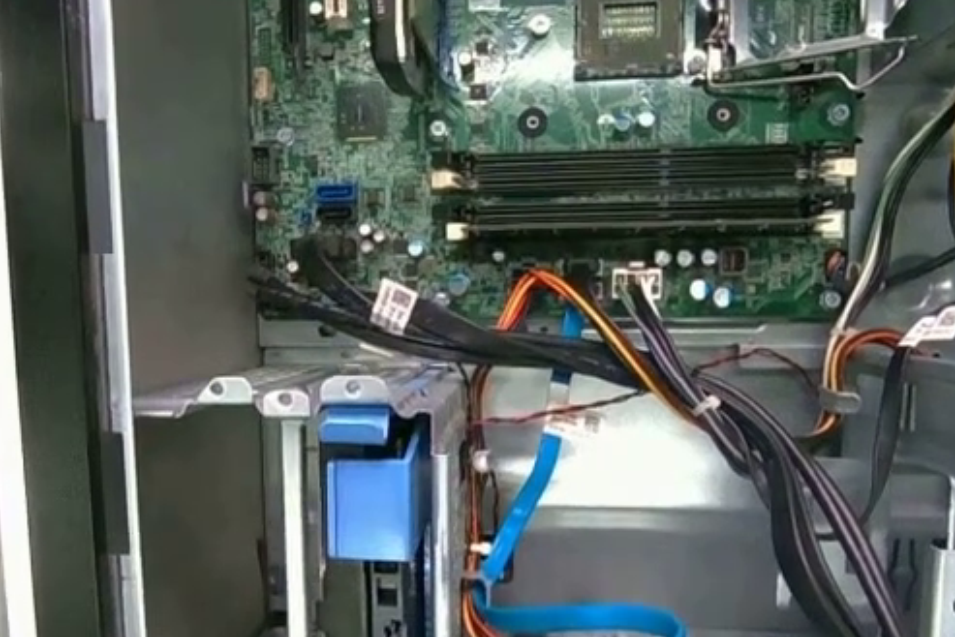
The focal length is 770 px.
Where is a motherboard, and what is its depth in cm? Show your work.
Pixel: (485, 97)
Edges: (252, 117), (857, 117)
Span in the image = 857 - 252 = 605 px
True span: about 24.6 cm
Distance from the camera = focal length * true span / span in the image = 770 * 24.6 / 605 = 31.3 cm
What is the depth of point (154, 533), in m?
0.241
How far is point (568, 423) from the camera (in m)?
0.282
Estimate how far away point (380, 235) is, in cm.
32.0
